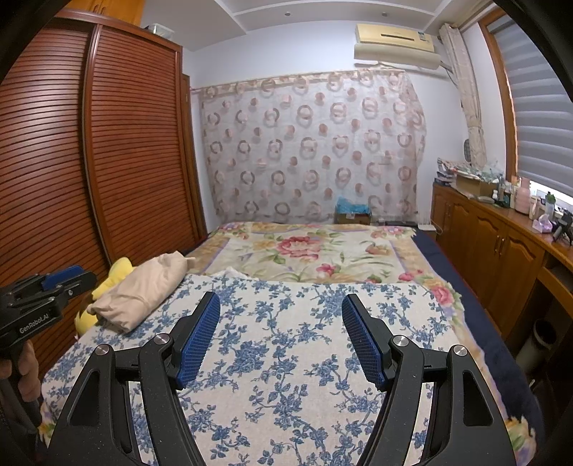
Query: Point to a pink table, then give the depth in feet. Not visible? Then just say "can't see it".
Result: can't see it
Query: Estimate the true distance between the blue-flowered cloth at (304,341) and the surface at (438,168). Not visible? Then just say "can't see it".
Result: 7.4 feet.
